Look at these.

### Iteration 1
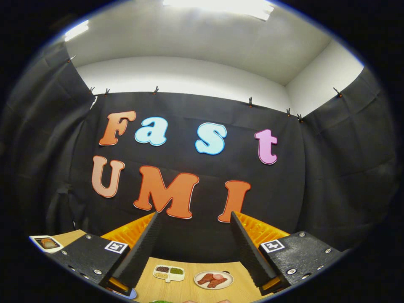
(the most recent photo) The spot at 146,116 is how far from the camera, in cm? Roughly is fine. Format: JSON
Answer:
{"value_cm": 102}
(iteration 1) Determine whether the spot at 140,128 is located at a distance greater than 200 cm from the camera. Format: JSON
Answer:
{"value": false}

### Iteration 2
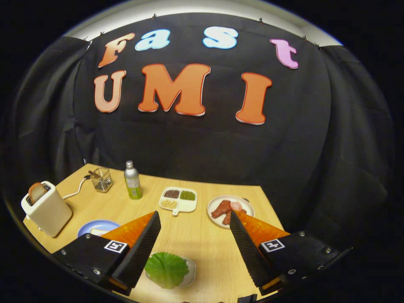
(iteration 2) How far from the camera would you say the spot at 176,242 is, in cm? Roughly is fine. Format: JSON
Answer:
{"value_cm": 33}

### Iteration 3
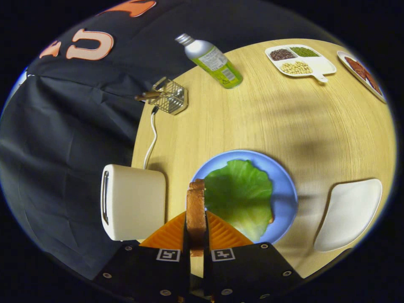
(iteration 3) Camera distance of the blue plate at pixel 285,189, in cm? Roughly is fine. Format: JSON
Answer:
{"value_cm": 17}
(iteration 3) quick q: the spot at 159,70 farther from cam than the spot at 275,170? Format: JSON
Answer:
{"value": true}
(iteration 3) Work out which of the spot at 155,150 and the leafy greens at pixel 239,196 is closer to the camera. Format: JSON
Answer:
{"value": "leafy greens at pixel 239,196"}
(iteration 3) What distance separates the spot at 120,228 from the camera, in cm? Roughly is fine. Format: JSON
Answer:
{"value_cm": 22}
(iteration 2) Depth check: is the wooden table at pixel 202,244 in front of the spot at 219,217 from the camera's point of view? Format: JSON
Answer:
{"value": true}
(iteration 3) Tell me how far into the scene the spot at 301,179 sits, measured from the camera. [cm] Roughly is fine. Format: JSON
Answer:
{"value_cm": 17}
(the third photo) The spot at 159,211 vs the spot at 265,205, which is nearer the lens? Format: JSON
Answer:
{"value": "spot at 265,205"}
